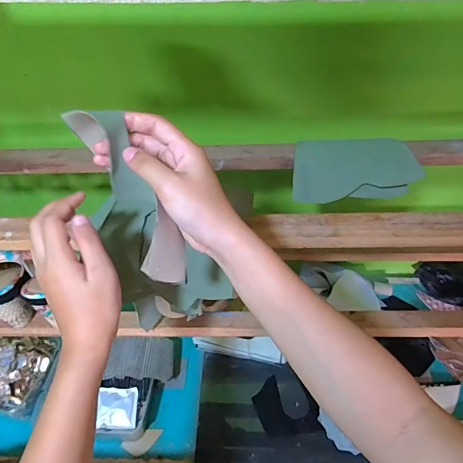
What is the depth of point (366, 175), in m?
0.53
